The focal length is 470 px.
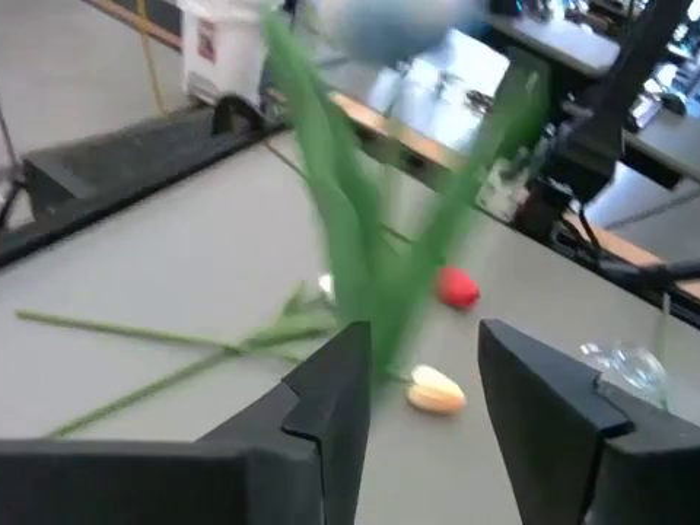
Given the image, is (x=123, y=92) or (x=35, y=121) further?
(x=123, y=92)

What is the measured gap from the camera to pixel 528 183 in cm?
61.3

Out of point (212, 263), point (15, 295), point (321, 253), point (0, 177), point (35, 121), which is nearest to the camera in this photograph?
point (15, 295)

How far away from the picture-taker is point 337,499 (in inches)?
2.79

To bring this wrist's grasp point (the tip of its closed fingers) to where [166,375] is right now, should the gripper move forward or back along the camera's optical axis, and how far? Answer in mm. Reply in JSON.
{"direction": "forward", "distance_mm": 232}

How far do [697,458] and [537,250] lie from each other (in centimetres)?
60.0

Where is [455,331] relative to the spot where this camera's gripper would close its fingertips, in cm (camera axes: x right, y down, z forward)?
(8.6, 4.7, 34.5)

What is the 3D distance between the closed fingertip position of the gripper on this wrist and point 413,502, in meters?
0.257

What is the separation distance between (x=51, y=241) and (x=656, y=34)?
2.029ft

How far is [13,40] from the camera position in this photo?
7.455ft

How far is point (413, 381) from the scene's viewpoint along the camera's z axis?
37.0cm

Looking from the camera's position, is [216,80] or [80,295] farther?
[216,80]

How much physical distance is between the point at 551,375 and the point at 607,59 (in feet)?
3.980

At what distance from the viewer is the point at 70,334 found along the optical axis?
1.126 feet

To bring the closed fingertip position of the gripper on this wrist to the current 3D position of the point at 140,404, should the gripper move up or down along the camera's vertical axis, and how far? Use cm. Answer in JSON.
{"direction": "down", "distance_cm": 7.4}

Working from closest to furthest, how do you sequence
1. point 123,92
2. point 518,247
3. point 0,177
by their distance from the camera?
1. point 518,247
2. point 0,177
3. point 123,92

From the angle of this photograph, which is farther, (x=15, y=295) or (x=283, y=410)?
(x=15, y=295)

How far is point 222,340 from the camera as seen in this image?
375mm

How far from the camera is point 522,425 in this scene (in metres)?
0.078

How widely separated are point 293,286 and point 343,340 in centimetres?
35.2

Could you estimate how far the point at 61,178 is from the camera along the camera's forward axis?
0.869m

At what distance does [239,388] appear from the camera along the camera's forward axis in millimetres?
349

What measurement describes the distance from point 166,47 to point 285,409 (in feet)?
10.014

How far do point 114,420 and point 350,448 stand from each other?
0.282 m

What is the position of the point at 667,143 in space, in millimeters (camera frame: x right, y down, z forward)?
(685, -257, 972)

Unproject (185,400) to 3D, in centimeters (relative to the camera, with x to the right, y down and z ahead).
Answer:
(-11.3, 9.5, 33.2)

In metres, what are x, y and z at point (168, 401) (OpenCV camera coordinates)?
(-0.123, 0.095, 0.327)
